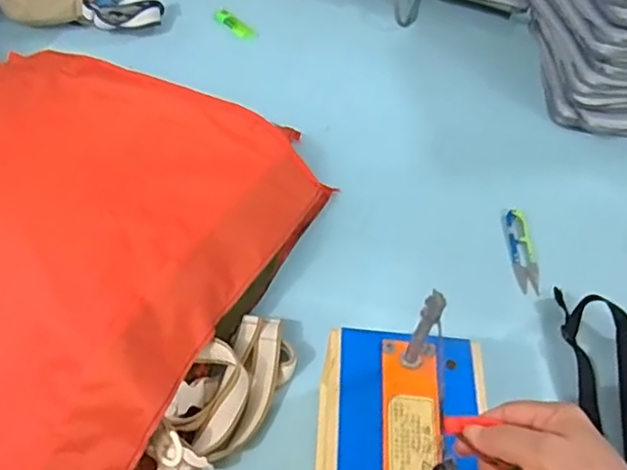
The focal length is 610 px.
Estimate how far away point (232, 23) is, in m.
0.953
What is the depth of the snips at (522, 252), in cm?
73.6
